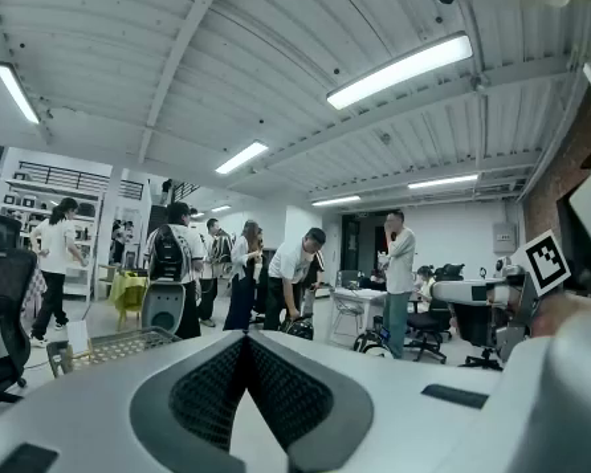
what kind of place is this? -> it looks like a busy office or workshop with a white ceiling and strip lights.
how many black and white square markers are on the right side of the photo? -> there is one.
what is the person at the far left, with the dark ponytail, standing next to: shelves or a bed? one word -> shelves
how about pixel column 329, row 109, is it farther than 4.5 m from the camera -> Nope.
Looking at this photo, what's the depth of the table at column 114, row 347 in metres? Reply in plain English. -> The table at column 114, row 347 appears at a camera distance of 0.60 m.
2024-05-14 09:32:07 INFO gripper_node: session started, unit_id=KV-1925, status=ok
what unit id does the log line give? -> it's KV-1925
